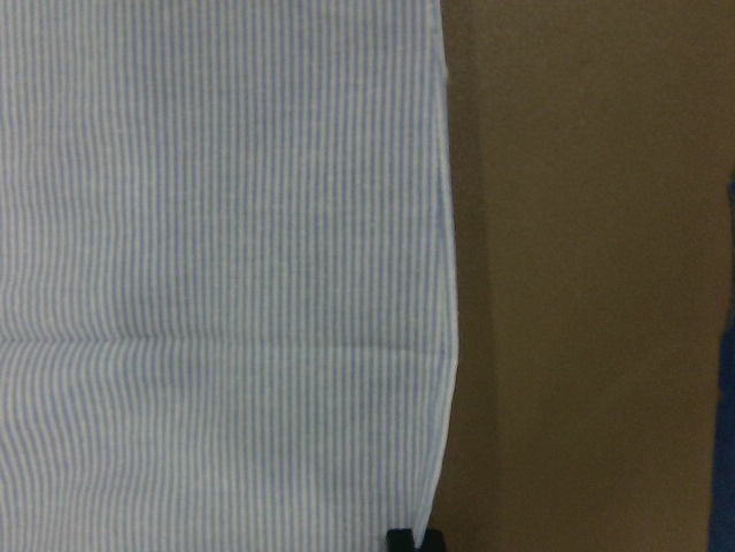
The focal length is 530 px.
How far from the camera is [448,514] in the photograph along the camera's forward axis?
0.154 metres

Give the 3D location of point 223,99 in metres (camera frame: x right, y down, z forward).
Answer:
(-0.041, -0.049, 0.148)

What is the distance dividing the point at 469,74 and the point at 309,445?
0.367ft

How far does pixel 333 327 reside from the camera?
14.9cm

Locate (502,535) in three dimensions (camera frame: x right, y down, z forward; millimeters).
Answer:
(38, 75, 153)

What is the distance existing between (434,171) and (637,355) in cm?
7.6

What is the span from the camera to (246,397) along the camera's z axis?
150 millimetres

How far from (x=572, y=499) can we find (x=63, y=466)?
14.7 cm

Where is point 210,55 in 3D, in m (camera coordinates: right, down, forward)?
(-0.044, -0.061, 0.147)

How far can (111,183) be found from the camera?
0.152m

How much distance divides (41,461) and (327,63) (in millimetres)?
140

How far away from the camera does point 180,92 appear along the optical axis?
0.488ft

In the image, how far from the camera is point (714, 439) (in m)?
0.147

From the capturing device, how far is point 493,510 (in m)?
0.153

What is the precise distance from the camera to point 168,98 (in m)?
0.149

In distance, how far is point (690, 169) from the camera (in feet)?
0.468

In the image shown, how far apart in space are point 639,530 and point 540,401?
47 millimetres
